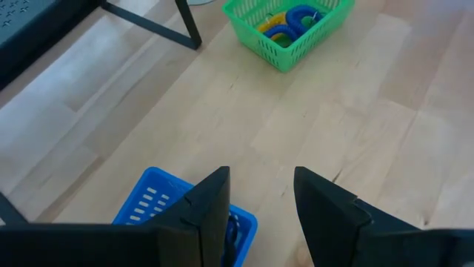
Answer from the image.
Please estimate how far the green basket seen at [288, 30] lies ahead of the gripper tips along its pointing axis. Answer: Still 227 mm.
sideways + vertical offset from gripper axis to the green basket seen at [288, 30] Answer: Shift 50 mm right and 78 mm up.
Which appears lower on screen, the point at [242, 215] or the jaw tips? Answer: In the picture, the point at [242, 215] appears lower than the jaw tips.
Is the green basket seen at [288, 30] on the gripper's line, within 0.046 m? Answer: nope
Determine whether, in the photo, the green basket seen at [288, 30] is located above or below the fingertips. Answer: In the photo, the green basket seen at [288, 30] is above the fingertips.
